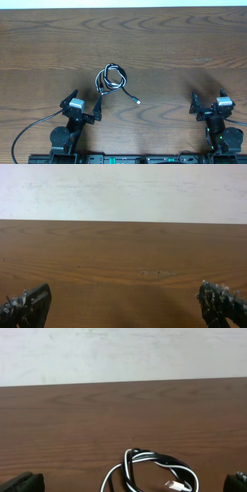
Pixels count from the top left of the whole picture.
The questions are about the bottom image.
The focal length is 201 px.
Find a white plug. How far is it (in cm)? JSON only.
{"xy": [178, 485], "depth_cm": 29.0}
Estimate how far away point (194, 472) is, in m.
0.327
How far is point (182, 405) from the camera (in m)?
0.521
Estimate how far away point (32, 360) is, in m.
0.507
